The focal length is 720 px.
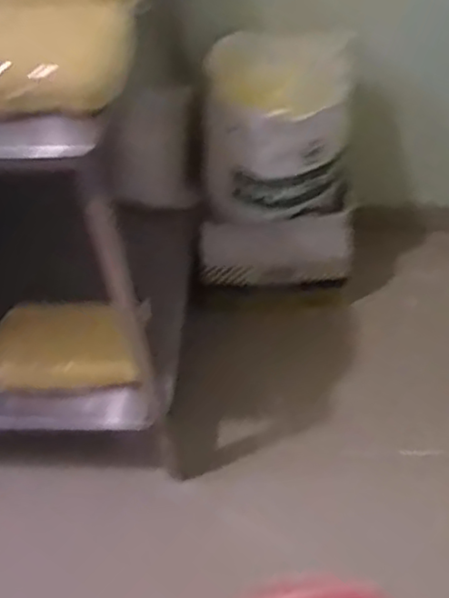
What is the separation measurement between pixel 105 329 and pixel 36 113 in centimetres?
53.9

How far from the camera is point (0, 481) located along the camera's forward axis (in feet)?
5.758

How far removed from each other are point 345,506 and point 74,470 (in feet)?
2.213

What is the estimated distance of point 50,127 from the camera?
42.53 inches

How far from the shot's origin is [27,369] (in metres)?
1.460

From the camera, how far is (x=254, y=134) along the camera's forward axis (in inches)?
58.64

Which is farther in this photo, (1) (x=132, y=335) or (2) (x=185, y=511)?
(2) (x=185, y=511)

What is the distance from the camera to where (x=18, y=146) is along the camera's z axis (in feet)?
3.447

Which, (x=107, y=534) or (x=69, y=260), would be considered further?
(x=107, y=534)

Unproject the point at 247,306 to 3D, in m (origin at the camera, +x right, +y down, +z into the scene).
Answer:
(0.059, 0.021, 1.823)

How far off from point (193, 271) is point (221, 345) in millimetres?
200

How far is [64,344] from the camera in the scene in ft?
4.785

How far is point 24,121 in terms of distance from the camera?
105.0 centimetres

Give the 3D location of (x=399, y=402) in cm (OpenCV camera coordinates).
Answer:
(45.1, 26.7, 183.4)

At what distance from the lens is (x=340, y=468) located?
1.766 m

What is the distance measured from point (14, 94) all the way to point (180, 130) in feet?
2.981

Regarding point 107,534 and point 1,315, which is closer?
point 1,315

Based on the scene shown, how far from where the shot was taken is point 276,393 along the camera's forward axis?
1.804 m

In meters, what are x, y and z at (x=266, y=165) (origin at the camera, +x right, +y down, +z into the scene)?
(0.092, -0.288, 1.560)

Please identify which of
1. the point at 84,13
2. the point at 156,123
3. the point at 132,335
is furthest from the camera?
the point at 156,123

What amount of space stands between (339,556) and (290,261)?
74.0cm

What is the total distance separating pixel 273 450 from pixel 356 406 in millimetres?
254

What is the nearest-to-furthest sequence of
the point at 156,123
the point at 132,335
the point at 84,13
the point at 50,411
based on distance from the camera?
the point at 84,13 → the point at 132,335 → the point at 50,411 → the point at 156,123
